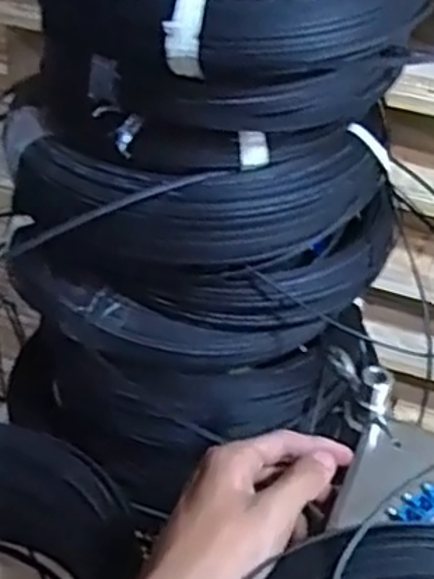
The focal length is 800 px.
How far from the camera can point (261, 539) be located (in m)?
0.406

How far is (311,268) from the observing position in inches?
25.73

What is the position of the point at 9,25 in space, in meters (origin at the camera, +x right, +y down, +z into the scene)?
(-0.252, -0.320, 0.973)

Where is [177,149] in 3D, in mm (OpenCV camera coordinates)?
(-30, -105, 596)

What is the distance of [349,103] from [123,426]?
32.2 cm

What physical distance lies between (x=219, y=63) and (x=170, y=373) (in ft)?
0.922

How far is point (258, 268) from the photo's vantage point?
63.0cm

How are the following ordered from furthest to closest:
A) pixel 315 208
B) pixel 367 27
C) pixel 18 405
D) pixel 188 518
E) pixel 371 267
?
pixel 18 405 > pixel 371 267 > pixel 315 208 > pixel 367 27 > pixel 188 518

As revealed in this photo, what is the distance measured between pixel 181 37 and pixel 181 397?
1.025ft

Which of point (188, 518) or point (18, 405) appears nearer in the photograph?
point (188, 518)

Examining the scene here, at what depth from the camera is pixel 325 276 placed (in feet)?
2.177

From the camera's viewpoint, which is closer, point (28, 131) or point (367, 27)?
point (367, 27)

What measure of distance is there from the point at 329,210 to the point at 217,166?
0.099 metres

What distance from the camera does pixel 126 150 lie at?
0.588m

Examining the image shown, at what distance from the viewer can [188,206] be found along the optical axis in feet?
1.960

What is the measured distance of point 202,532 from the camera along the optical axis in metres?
0.408

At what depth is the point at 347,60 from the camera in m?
0.569

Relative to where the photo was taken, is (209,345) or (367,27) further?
(209,345)

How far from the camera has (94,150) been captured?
65.3cm

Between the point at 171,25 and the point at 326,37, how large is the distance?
4.53 inches

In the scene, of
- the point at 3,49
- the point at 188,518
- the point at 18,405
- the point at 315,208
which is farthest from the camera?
the point at 3,49

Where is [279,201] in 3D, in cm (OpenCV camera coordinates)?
(4.8, -6.9, 61.7)

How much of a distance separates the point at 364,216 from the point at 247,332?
0.141 metres
